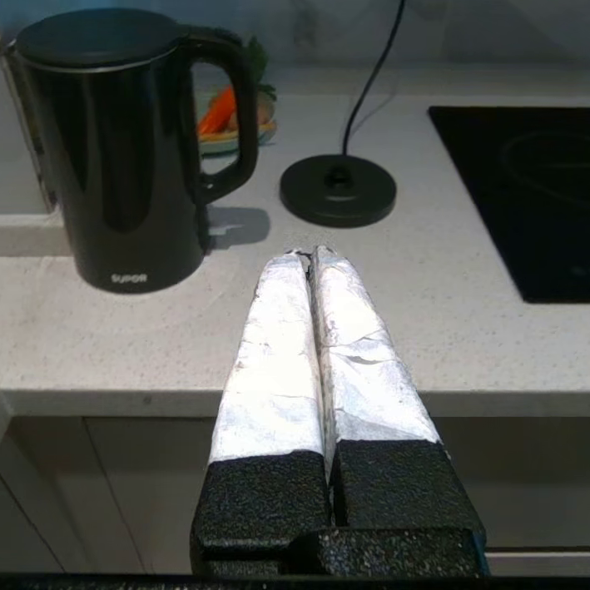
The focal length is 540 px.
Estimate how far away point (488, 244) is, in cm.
58.8
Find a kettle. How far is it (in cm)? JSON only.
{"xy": [107, 60], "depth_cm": 38.9}
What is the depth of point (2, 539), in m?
0.492
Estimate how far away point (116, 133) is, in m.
0.425
